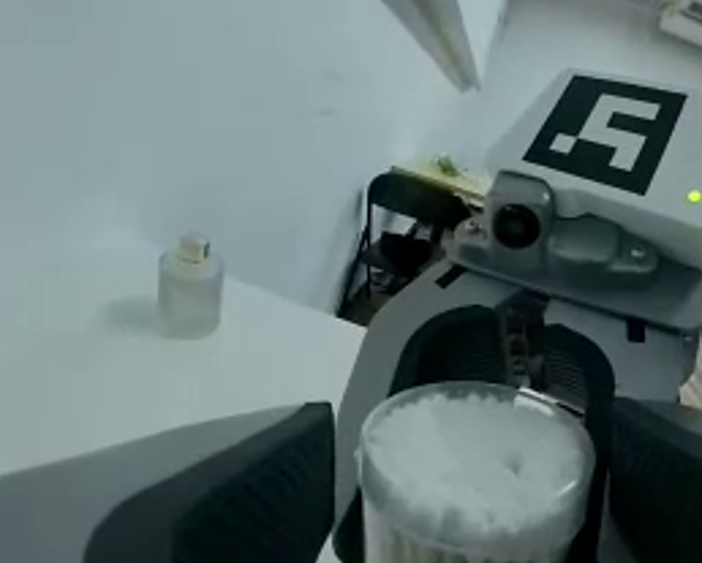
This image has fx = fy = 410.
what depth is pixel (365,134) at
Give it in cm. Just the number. 143.7
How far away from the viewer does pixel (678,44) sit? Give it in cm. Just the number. 320.8
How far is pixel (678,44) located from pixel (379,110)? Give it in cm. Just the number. 446.9
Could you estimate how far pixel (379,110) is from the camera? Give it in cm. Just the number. 148.0
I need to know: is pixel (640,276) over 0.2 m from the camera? Nope
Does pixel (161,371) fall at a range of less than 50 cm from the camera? Yep
